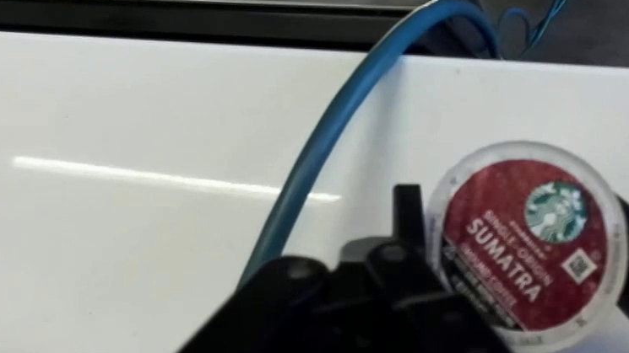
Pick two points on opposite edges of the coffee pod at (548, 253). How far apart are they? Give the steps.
Real size ≈ 4.8 cm
Endpoints: (455, 164), (608, 311)
Apparent size = √((608 - 455)² + (311 - 164)²) = 212 px
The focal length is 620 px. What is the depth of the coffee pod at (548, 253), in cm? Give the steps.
Distance = focal length × real size / apparent size = 620 × 4.8 / 212 = 14.0 cm
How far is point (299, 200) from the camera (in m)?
0.196
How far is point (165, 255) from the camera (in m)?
0.249
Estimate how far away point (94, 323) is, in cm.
25.8
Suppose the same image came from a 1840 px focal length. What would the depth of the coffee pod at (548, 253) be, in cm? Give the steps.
Distance = focal length × real size / apparent size = 1840 × 4.8 / 212 = 41.7 cm
